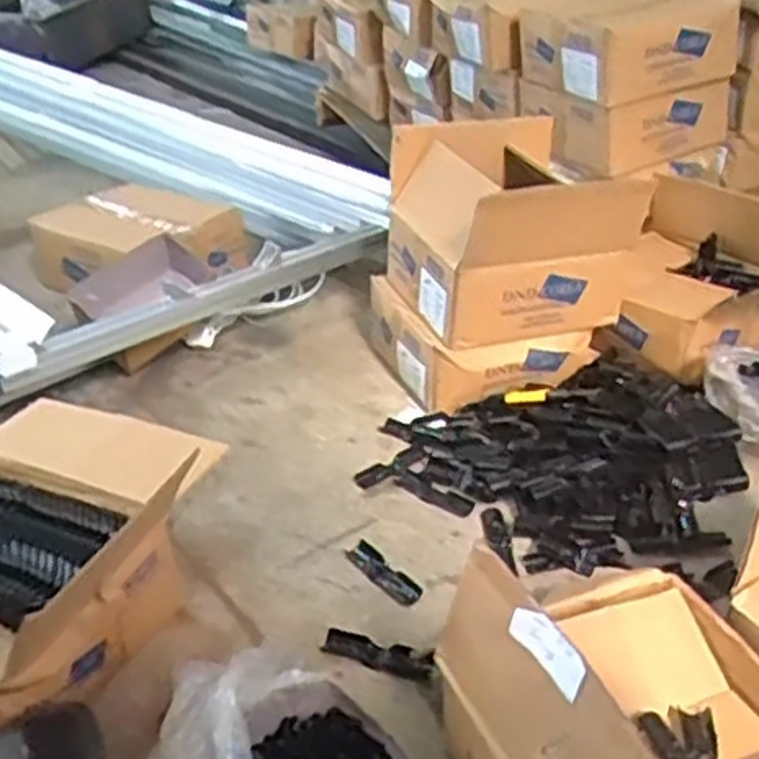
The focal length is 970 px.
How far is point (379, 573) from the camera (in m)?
1.219
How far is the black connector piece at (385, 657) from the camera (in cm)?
110.0
